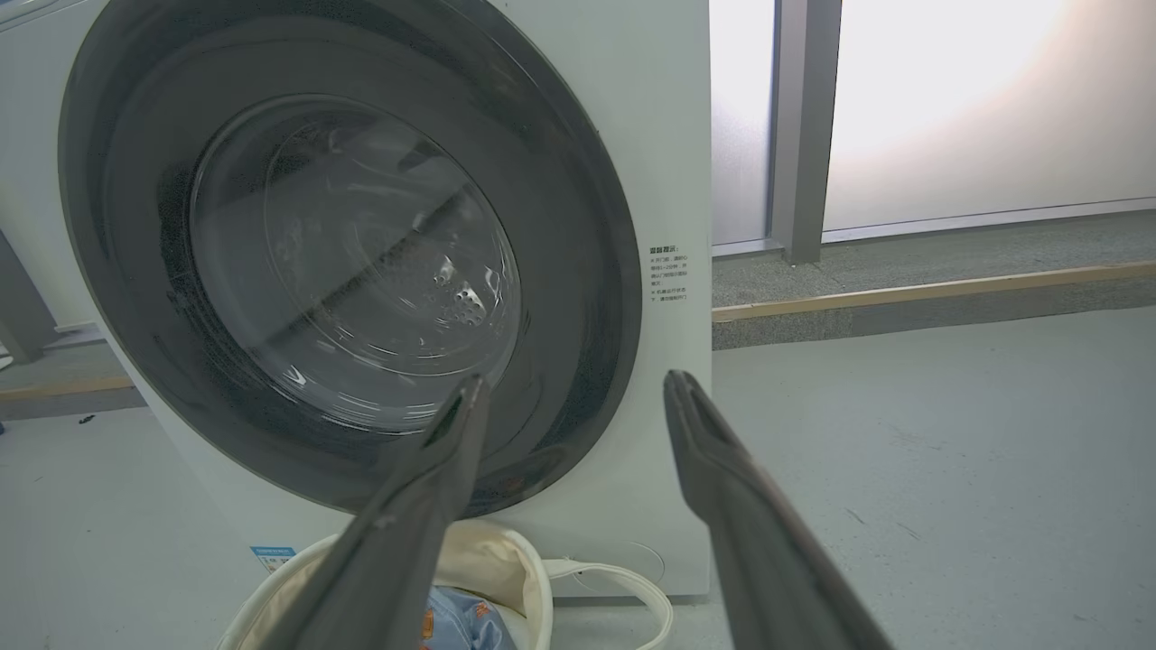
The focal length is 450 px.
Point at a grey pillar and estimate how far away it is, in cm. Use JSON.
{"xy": [799, 125], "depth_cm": 111.9}
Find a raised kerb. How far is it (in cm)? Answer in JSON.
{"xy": [904, 293], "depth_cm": 103.1}
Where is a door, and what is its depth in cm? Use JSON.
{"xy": [578, 299], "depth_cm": 34.1}
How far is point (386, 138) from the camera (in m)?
0.35
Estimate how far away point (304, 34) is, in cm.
28.2
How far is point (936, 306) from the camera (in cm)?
103.9
